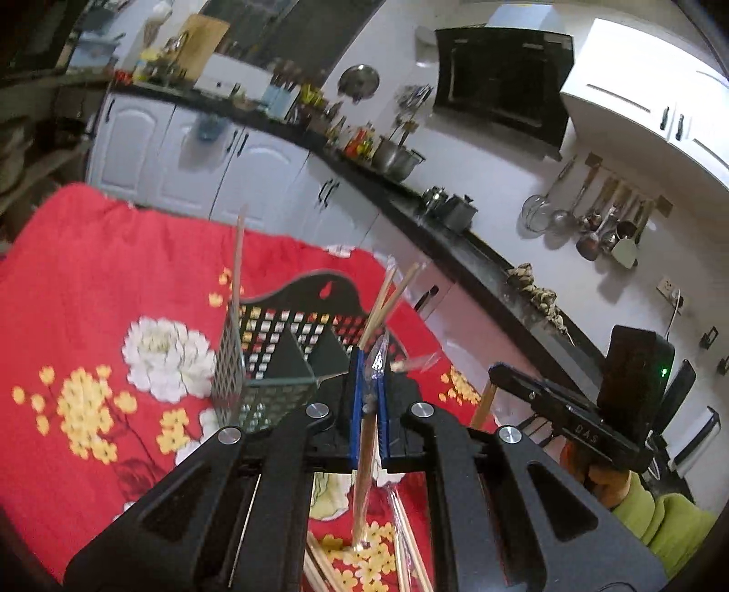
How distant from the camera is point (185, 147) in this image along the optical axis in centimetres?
108.8

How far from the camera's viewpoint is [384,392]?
3.44 inches

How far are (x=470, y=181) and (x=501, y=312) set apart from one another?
3.241 ft

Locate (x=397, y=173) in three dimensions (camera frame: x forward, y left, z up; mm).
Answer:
(1322, -167, 586)

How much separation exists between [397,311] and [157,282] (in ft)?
1.533

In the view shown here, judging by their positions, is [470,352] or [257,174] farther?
[257,174]

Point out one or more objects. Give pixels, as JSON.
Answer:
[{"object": "wrapped chopstick", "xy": [365, 463]}]

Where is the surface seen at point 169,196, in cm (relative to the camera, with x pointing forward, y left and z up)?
(122.1, 108.1, 51.6)

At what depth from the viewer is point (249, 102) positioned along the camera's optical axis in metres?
1.377

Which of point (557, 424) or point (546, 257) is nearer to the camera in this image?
point (557, 424)

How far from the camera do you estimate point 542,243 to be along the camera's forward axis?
0.971 meters

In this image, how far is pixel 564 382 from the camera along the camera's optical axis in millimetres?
398

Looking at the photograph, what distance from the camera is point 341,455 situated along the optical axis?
65 millimetres

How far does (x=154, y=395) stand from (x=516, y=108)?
4.881 feet

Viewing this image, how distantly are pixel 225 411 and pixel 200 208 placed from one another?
1534mm

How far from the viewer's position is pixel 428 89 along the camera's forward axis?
157.6 cm

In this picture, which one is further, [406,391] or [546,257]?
[546,257]

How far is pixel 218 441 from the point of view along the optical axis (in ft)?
0.199
